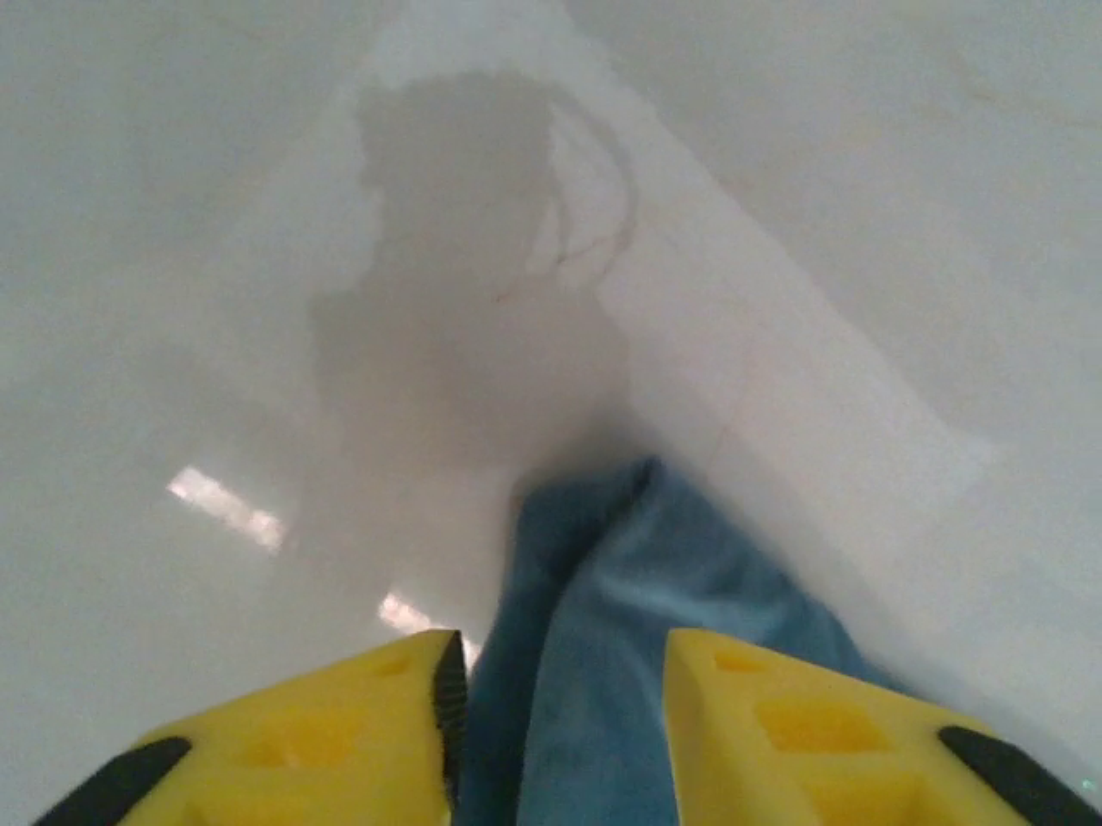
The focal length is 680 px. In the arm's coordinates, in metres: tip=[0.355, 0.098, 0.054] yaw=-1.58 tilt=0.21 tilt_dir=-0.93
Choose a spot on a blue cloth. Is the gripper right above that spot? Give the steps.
Blue cloth: at (629, 558)
Going straight down, the gripper lands at: (529, 535)
Offset right in the picture: about 0.018 m
Offset up in the picture: about -0.004 m
Picture right, in the arm's axes = (cos(yaw), sin(yaw)) = (cos(-1.58), sin(-1.58)) = (-0.009, -1.000)
Picture up, in the arm's axes = (-sin(yaw), cos(yaw)) = (1.000, -0.009)
Move = offset right * picture right + offset up * picture up = 0.018 * (-0.009, -1.000) + (-0.004) * (1.000, -0.009) = (-0.004, -0.018) m
Target = tip + move = (0.355, 0.098) + (-0.004, -0.018) = (0.351, 0.080) m
Distance to move = sqrt((-0.004)^2 + (-0.018)^2) = 0.018 m
Lined up (within 0.02 m)? 0.018 < 0.02, so yes
